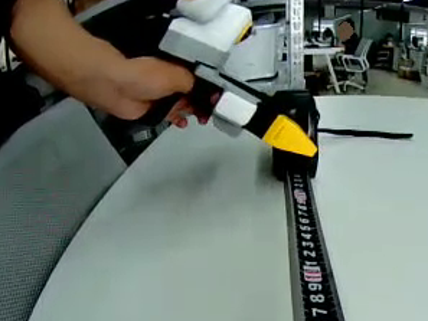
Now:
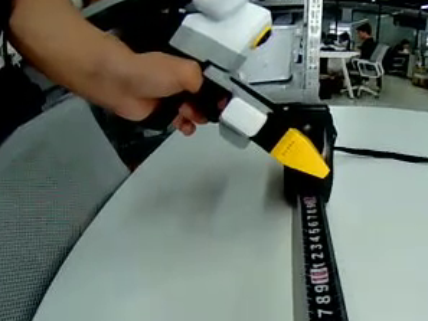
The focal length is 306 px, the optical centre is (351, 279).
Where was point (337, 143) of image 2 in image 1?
[321, 124]
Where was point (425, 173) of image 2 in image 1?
[411, 153]
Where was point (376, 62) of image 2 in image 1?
[361, 57]
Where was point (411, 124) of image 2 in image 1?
[395, 109]
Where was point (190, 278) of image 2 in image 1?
[189, 250]
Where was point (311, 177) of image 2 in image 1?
[300, 156]
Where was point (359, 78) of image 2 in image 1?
[345, 73]
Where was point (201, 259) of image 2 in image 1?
[198, 234]
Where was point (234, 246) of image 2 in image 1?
[229, 221]
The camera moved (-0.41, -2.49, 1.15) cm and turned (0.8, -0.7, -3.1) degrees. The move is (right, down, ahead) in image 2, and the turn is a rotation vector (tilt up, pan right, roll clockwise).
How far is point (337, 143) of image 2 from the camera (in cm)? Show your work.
Match in image 1: (321, 124)
Lens distortion: too large to triangulate
Estimated depth ≈ 40.2 cm
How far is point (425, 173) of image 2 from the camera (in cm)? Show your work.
Match in image 1: (411, 153)
Lens distortion: too large to triangulate
Estimated depth ≈ 34.7 cm
